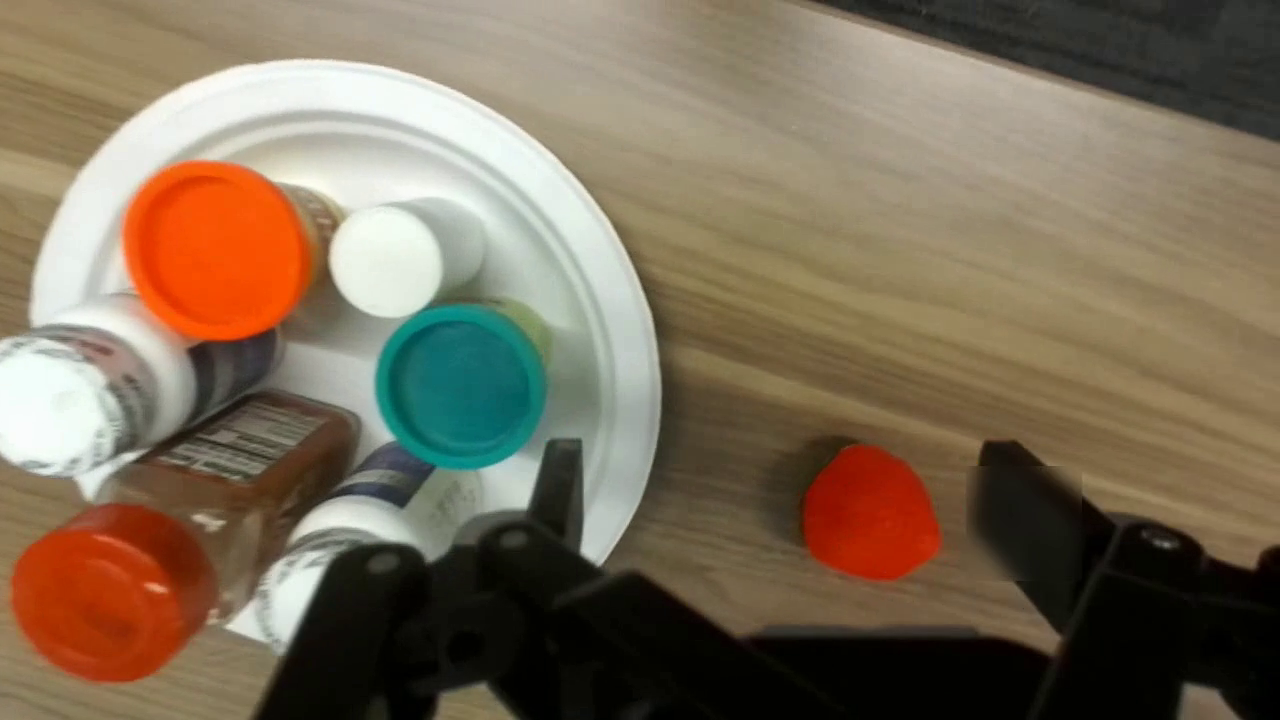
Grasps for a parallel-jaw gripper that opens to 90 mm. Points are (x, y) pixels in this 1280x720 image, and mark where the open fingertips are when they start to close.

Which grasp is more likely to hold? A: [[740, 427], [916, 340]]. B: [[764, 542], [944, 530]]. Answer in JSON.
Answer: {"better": "B", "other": "misses"}

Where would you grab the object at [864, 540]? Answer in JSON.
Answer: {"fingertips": [[771, 537], [939, 456]]}

